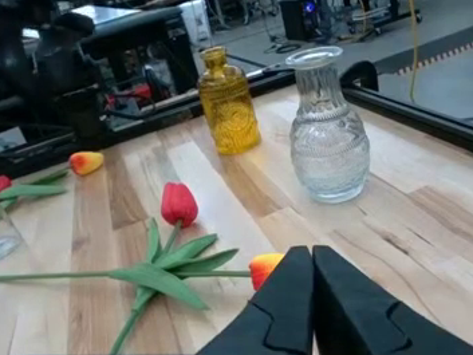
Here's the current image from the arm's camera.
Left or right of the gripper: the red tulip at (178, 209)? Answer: left
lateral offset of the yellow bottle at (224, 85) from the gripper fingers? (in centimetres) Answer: left: 7 centimetres
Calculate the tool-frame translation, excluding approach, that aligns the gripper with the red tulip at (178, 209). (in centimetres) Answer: left: 10 centimetres, down: 10 centimetres
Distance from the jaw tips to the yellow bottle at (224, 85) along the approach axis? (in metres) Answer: about 0.44 metres
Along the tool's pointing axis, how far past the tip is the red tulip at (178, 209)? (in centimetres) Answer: about 28 centimetres
